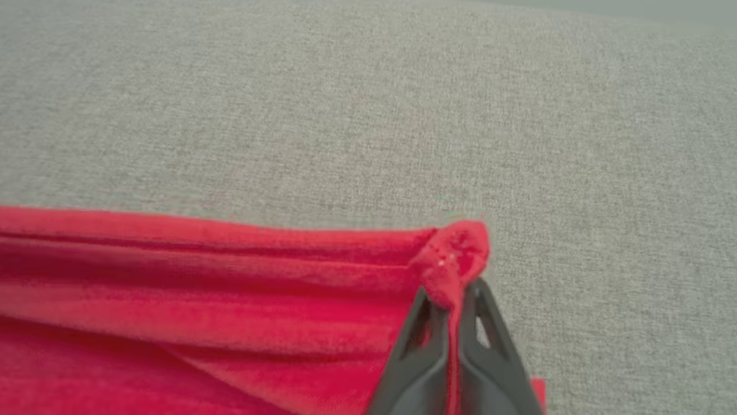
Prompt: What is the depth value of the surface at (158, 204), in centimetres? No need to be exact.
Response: Roughly 19 cm from the viewpoint.

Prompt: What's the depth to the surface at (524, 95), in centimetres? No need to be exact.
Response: Its depth is about 23 cm.

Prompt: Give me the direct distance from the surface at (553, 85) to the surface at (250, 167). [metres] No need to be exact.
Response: Roughly 0.16 m.

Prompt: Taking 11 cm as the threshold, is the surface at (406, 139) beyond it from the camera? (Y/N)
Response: Y

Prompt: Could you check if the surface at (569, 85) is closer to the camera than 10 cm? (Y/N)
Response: N

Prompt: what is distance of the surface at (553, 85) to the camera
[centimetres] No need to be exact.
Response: It's 24 cm away.

